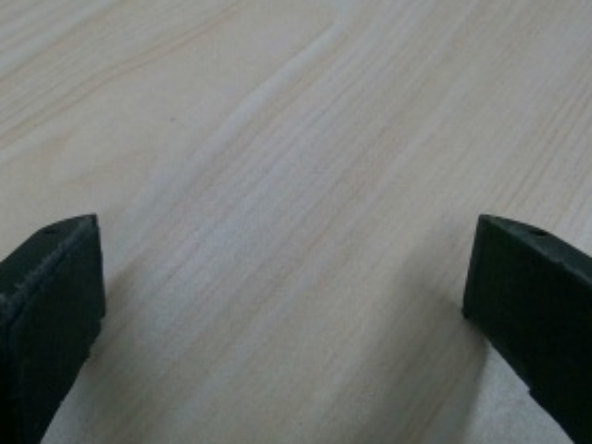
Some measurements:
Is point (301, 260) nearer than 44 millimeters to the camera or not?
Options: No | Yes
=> No
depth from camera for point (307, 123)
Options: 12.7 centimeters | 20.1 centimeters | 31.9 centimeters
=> 12.7 centimeters
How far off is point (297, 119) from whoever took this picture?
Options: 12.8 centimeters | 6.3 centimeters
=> 12.8 centimeters
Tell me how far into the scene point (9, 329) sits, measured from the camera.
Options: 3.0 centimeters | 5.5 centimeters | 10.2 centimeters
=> 5.5 centimeters
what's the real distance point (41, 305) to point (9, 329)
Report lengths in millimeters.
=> 8 millimeters
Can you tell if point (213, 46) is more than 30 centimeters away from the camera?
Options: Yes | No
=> No
